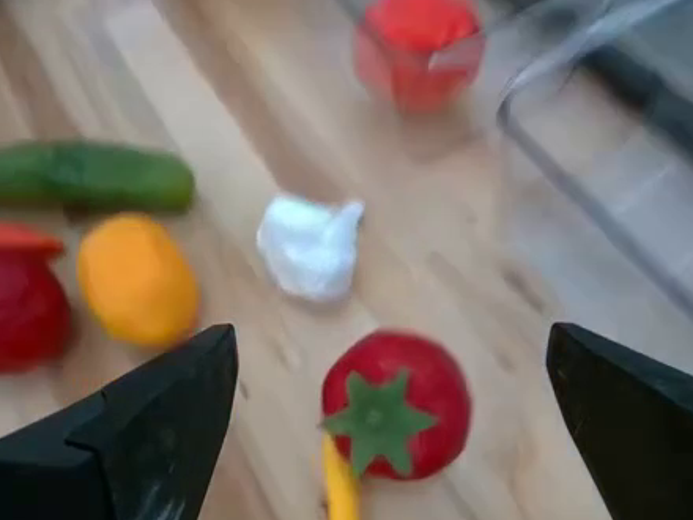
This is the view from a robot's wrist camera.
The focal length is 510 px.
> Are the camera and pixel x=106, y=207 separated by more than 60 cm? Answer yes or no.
no
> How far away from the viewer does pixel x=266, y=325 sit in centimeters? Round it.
30 cm
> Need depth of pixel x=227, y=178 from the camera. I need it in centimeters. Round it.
34 cm
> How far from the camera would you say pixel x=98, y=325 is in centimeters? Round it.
30 cm
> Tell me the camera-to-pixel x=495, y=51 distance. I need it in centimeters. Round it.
37 cm
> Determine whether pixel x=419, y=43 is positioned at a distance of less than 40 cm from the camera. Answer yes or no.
yes
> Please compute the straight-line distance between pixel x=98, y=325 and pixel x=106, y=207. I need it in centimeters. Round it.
8 cm
